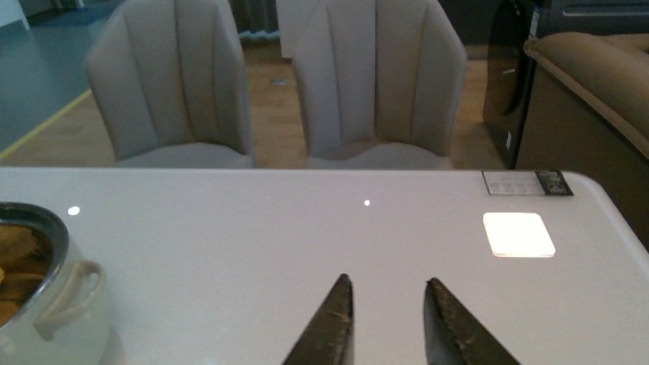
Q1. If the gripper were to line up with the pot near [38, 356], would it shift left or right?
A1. left

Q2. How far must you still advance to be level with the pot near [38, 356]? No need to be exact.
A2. ~174mm

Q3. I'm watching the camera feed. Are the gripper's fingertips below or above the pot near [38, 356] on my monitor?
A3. above

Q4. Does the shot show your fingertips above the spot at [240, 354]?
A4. yes

